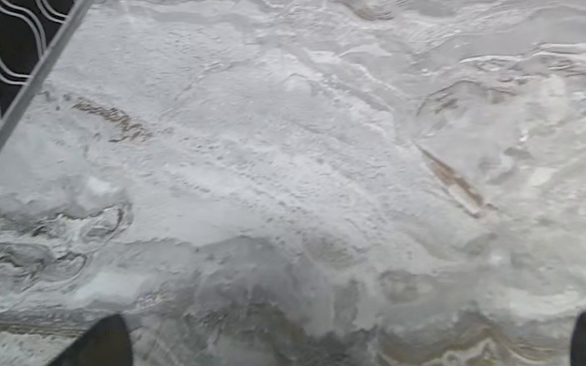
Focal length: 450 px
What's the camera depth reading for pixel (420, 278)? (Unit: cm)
22.8
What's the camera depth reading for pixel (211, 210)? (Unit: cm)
27.3
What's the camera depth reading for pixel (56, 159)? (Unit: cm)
31.6
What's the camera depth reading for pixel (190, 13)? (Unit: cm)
37.3
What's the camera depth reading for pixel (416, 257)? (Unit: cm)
23.3
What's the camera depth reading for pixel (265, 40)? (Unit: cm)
33.9
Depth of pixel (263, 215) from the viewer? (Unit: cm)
26.4
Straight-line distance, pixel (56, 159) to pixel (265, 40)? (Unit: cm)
15.6
